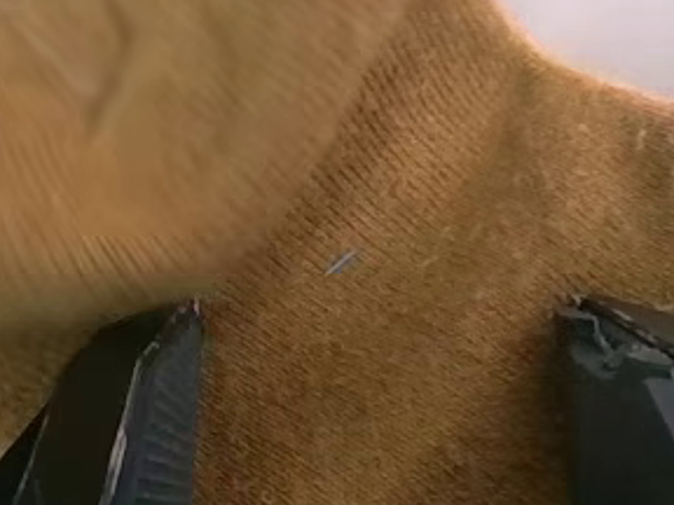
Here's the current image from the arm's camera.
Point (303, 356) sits 10 cm from the camera.
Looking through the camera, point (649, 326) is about 9 cm away.
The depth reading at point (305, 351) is 10 cm.
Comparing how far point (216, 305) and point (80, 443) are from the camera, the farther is point (216, 305).
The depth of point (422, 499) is 9 cm.
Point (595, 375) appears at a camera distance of 9 cm.
